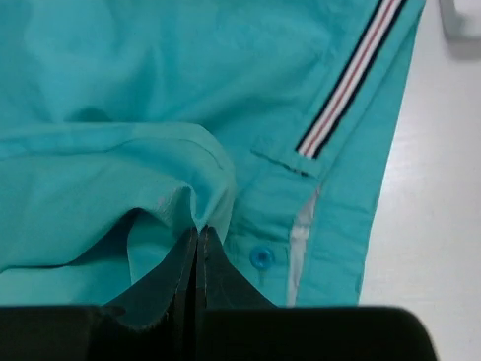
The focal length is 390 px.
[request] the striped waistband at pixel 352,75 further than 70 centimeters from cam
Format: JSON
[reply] {"value": false}
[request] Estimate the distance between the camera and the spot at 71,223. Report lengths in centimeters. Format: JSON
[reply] {"value_cm": 23.7}
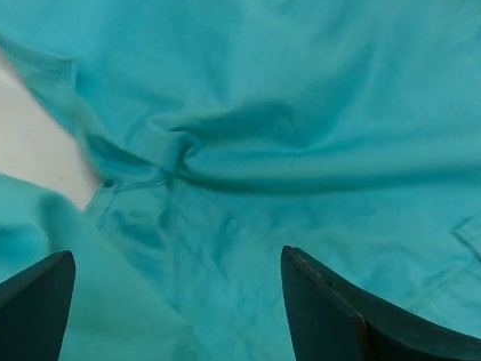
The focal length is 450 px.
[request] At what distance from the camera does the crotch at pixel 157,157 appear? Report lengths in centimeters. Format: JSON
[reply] {"value_cm": 26.7}
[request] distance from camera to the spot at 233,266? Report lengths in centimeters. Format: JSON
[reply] {"value_cm": 26.9}
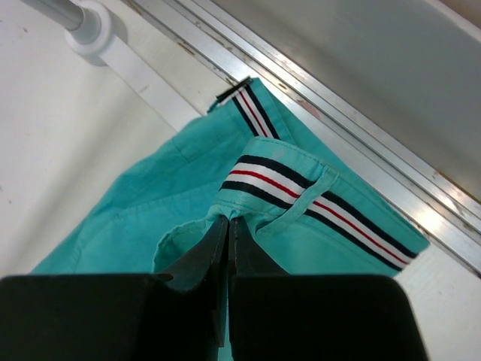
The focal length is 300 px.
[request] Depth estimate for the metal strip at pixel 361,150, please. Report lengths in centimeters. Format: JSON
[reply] {"value_cm": 29.3}
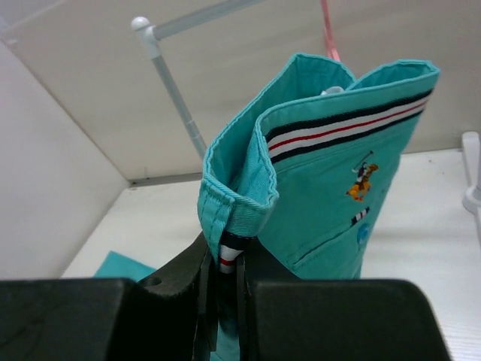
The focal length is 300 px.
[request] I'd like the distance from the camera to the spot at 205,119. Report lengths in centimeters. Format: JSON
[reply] {"value_cm": 83.5}
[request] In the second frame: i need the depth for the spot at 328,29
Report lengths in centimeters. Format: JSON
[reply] {"value_cm": 28.3}
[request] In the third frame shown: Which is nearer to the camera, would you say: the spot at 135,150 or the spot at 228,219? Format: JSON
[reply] {"value": "spot at 228,219"}
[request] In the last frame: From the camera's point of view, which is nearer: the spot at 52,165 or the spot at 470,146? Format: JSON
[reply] {"value": "spot at 470,146"}
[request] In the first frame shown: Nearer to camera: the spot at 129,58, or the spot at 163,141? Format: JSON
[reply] {"value": "spot at 163,141"}
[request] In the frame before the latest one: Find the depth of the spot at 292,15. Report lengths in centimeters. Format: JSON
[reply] {"value_cm": 24.4}
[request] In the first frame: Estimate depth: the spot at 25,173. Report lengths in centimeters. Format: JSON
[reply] {"value_cm": 25.6}
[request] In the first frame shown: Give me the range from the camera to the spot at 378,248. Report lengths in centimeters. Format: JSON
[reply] {"value_cm": 27.1}
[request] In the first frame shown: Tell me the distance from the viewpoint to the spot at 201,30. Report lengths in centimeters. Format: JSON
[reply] {"value_cm": 30.8}
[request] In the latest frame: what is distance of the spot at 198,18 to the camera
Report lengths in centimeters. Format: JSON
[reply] {"value_cm": 44.1}
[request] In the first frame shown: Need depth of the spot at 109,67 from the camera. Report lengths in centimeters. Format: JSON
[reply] {"value_cm": 28.3}
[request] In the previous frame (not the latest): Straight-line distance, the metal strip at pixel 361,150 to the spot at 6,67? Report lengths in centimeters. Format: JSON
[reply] {"value_cm": 41.0}
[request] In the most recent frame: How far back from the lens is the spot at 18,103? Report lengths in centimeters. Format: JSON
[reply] {"value_cm": 83.6}
